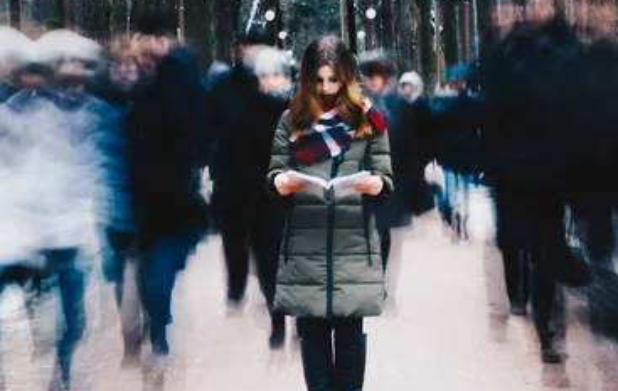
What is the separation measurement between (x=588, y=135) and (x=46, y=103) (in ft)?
9.55

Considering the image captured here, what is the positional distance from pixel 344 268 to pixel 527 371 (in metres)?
2.60

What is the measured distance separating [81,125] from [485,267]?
728 centimetres

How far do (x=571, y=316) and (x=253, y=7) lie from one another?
60131mm

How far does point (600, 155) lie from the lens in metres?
9.46

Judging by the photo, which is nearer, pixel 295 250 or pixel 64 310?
pixel 295 250

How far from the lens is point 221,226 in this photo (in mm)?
12165

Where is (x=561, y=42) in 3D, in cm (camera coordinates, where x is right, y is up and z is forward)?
(142, 85, 992)

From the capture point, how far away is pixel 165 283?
32.3 ft

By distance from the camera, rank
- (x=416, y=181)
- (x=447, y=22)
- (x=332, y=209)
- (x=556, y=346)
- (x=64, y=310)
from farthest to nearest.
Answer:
(x=447, y=22)
(x=416, y=181)
(x=556, y=346)
(x=64, y=310)
(x=332, y=209)

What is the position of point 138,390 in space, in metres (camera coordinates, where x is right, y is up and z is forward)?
(-0.92, -1.05, 9.57)

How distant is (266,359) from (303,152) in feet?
10.4

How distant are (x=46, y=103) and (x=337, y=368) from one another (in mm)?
2199

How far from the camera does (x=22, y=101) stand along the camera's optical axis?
29.0 ft

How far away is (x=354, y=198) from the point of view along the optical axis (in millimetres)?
7660

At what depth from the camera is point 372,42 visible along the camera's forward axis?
7763 cm

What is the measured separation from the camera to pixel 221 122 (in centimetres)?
1116

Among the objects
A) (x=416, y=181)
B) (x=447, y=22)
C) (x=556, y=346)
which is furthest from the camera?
(x=447, y=22)

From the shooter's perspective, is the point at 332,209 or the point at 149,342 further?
the point at 149,342

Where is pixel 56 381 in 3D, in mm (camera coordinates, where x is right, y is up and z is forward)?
(-1335, -983, 9339)

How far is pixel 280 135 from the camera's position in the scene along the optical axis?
781 cm

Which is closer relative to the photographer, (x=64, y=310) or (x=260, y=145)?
(x=64, y=310)

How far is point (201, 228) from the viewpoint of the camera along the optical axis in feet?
33.3
